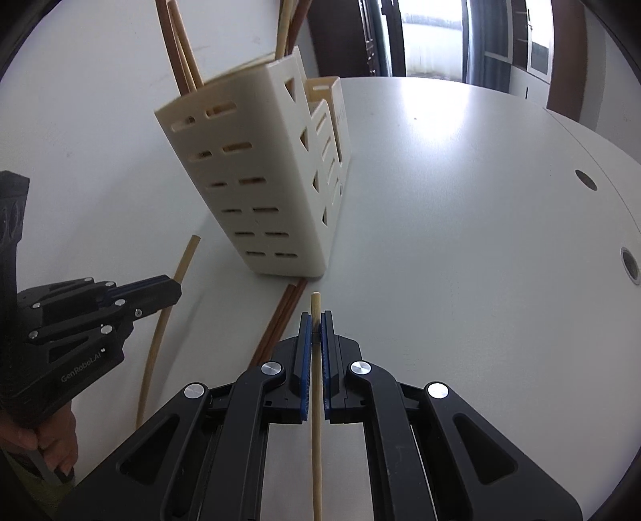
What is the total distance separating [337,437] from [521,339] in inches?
6.30

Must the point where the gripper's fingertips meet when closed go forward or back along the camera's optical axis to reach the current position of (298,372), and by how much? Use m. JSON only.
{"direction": "back", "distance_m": 0.049}

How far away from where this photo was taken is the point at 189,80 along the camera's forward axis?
0.087 meters

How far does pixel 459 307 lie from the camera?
0.555 ft

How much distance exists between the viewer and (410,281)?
19.1 centimetres

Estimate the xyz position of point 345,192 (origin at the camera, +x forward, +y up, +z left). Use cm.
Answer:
(26.5, 7.9, -2.8)

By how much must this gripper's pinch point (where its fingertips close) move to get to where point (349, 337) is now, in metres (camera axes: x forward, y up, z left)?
(0.045, -0.018, -0.020)

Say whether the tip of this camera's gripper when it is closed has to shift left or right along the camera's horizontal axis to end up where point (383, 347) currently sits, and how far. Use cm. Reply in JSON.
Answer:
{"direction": "right", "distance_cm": 4.5}

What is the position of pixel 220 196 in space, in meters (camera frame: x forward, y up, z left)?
(0.143, 0.042, 0.063)

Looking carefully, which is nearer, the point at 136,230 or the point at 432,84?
the point at 136,230

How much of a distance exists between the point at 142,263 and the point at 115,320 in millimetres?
227

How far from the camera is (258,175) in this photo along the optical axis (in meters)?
0.126

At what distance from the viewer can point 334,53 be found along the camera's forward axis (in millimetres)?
1419

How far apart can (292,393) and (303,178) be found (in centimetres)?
11.1

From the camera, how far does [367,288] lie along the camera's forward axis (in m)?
0.195

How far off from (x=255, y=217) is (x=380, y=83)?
0.607 meters

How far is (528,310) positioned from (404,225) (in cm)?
14.4

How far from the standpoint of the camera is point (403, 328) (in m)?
0.171

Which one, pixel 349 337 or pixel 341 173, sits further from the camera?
pixel 341 173

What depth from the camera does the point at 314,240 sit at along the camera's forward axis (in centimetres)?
17.0

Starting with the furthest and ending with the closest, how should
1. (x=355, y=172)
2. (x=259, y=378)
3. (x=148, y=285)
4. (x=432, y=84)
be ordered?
(x=432, y=84), (x=355, y=172), (x=148, y=285), (x=259, y=378)

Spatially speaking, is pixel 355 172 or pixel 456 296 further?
pixel 355 172

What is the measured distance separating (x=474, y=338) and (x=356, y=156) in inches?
10.18

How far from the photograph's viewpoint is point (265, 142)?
0.108m

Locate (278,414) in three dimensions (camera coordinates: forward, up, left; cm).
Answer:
(6.5, -4.7, 1.3)

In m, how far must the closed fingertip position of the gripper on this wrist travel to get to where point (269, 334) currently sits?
0.071

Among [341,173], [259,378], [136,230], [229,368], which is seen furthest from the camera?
[136,230]
